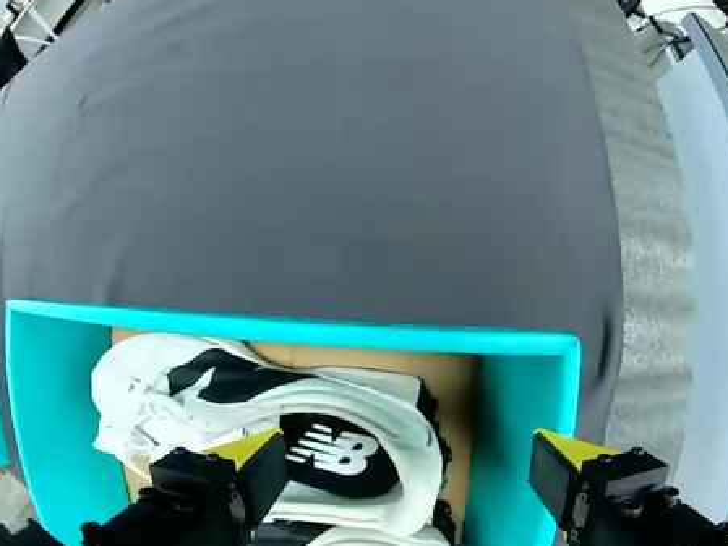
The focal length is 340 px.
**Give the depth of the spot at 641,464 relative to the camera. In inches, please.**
2.1 inches

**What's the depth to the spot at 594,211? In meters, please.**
0.261 meters

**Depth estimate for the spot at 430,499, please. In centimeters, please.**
13.2 centimeters

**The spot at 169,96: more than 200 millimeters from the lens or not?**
Yes

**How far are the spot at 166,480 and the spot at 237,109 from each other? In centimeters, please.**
33.6 centimeters

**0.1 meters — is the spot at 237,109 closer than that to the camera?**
No

